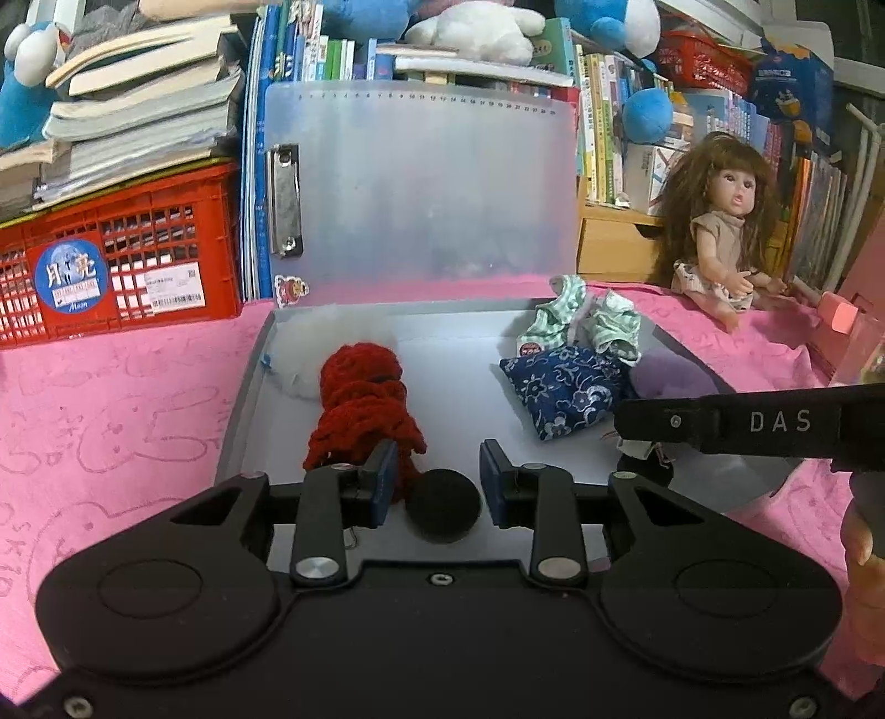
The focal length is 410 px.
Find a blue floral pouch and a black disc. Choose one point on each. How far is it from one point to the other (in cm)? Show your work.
Blue floral pouch: pixel (558, 387), depth ≈ 24.1 cm
Black disc: pixel (442, 512), depth ≈ 16.9 cm
Gap in the image plane ≈ 8.5 cm
Depth gap = 24.1 - 16.9 = 7.2 cm
Straight-line distance = sqrt(gap in the image plane^2 + depth gap^2) = sqrt(8.5^2 + 7.2^2) = 11.1 cm
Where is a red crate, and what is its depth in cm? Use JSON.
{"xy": [121, 260], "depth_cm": 30.0}
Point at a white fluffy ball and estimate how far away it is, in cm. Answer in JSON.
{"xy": [309, 354], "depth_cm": 24.7}
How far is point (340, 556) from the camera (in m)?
0.063
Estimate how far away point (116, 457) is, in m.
0.187
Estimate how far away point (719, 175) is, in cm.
39.6
